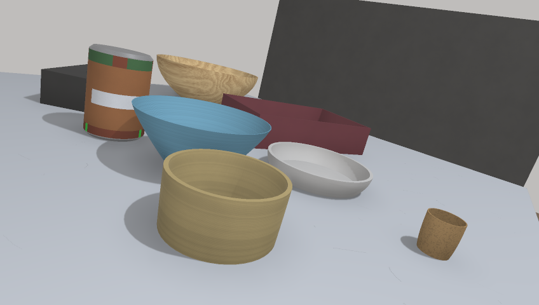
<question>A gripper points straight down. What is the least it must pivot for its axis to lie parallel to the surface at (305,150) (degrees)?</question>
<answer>approx. 15°</answer>
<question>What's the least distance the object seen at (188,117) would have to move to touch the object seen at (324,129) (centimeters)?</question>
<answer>approx. 6.6 centimeters</answer>
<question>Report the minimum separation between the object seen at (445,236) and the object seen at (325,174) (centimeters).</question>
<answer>approx. 8.6 centimeters</answer>
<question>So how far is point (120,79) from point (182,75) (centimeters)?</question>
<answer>approx. 30.2 centimeters</answer>
